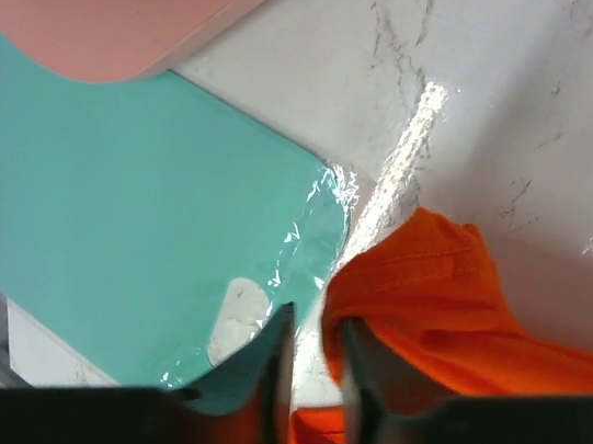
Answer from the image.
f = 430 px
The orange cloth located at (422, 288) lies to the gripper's right.
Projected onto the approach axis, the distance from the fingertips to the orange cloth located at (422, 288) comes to 1.2 centimeters.
